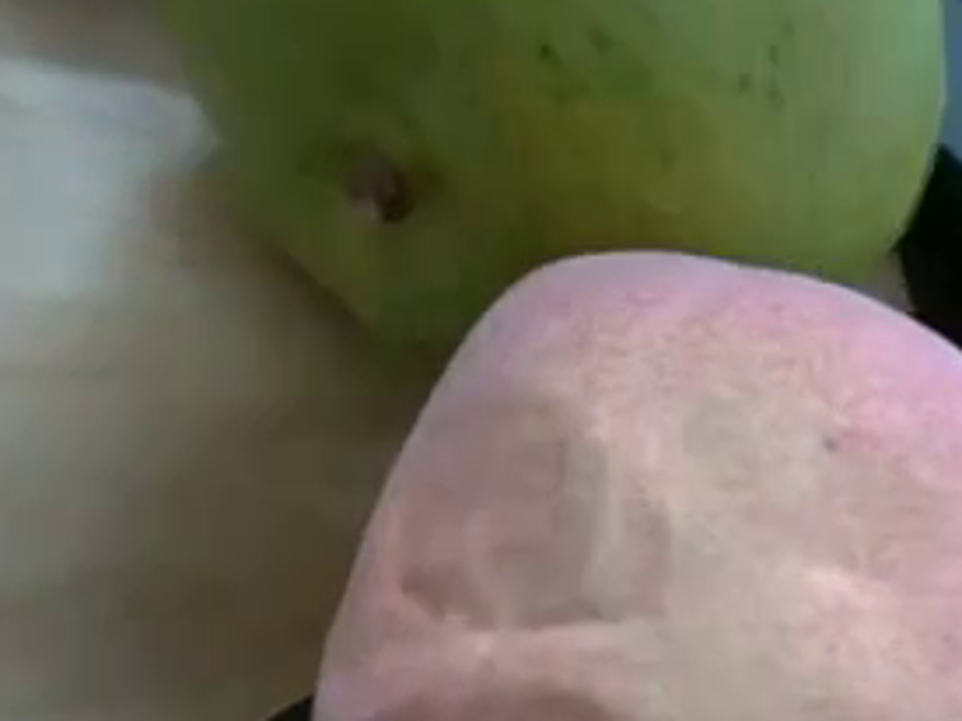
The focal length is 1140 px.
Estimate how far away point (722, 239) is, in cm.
11.1
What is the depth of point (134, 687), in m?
0.117
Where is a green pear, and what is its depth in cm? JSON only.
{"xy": [529, 78], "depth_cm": 10.1}
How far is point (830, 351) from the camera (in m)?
0.080
